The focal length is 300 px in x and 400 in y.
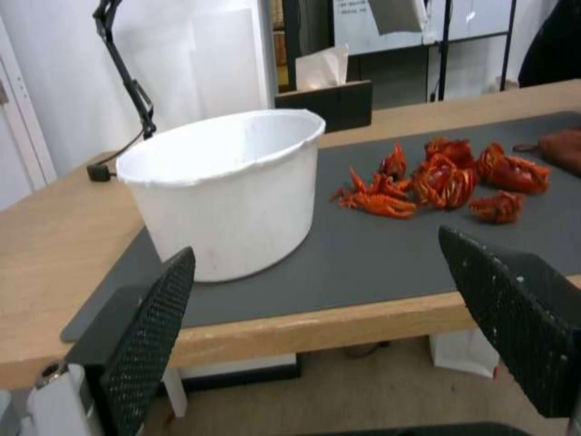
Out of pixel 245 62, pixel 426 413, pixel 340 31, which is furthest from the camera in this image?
pixel 340 31

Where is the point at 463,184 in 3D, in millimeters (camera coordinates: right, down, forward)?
(208, -33, 352)

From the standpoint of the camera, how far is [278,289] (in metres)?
0.282

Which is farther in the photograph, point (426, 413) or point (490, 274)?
point (426, 413)

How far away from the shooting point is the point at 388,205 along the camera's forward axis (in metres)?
0.363

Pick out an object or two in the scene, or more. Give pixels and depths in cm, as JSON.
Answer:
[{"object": "container", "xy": [224, 187], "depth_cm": 26.7}]

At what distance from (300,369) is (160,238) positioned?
1.015 m

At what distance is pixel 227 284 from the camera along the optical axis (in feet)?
0.975

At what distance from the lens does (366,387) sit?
114.0cm

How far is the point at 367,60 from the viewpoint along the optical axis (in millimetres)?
2382

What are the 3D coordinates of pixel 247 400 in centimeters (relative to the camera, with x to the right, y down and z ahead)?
(-16.0, 50.9, 112.1)

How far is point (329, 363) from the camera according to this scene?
1.220 m

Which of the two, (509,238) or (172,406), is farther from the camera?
(172,406)

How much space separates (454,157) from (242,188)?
0.307 metres

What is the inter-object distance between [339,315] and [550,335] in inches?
7.78

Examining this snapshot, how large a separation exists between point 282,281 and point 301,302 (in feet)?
0.097

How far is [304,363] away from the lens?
122.2 centimetres

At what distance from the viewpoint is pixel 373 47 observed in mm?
2264
